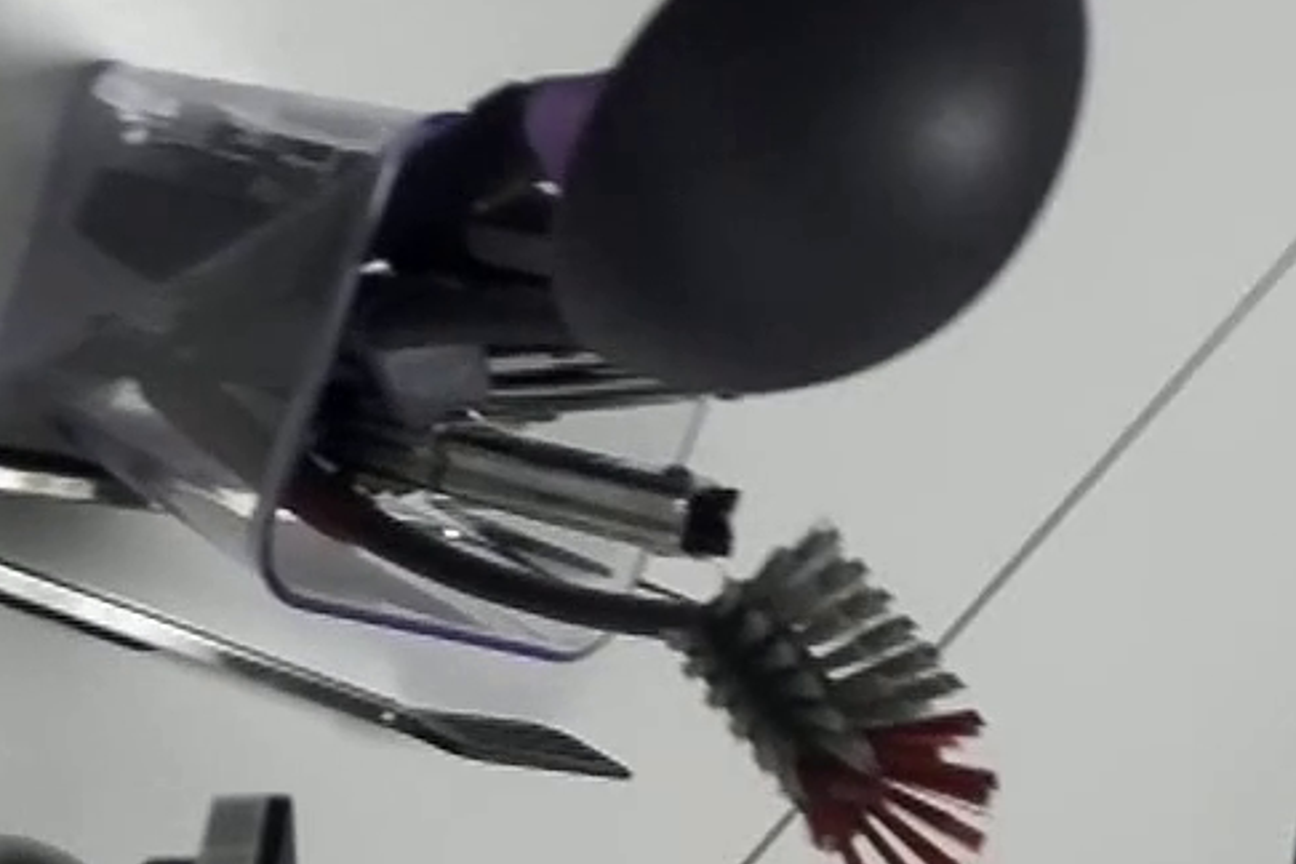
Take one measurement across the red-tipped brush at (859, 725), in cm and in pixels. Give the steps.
Physical size ≈ 4.2 cm
Edge pixels: (778, 785), (940, 668)
Size in pixels = √((940 − 778)² + (785 − 668)²) = 200 px
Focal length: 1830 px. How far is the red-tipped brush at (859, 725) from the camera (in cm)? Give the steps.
Depth = focal length × physical size / size in pixels = 1830 × 4.2 / 200 = 38.4 cm
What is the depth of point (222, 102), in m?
0.46
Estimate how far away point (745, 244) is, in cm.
25.1
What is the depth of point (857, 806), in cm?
38.6
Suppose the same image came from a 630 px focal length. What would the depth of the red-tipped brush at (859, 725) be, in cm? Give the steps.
Depth = focal length × physical size / size in pixels = 630 × 4.2 / 200 = 13.2 cm
